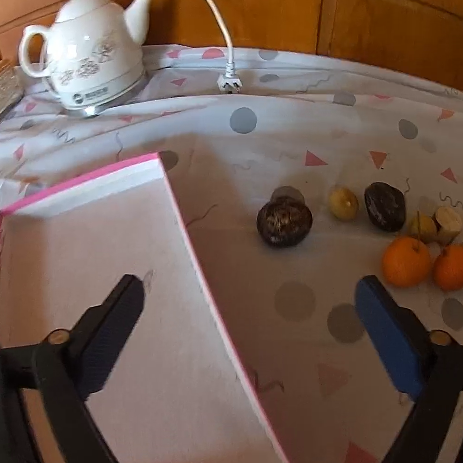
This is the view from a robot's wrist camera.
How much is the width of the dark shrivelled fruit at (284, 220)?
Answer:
The dark shrivelled fruit at (284, 220) has a width of 4.3 cm.
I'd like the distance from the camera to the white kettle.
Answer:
From where the picture was taken, the white kettle is about 30.0 cm away.
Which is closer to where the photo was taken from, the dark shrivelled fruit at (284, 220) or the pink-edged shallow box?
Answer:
Measured from the camera, the closer of the dark shrivelled fruit at (284, 220) and the pink-edged shallow box is the pink-edged shallow box.
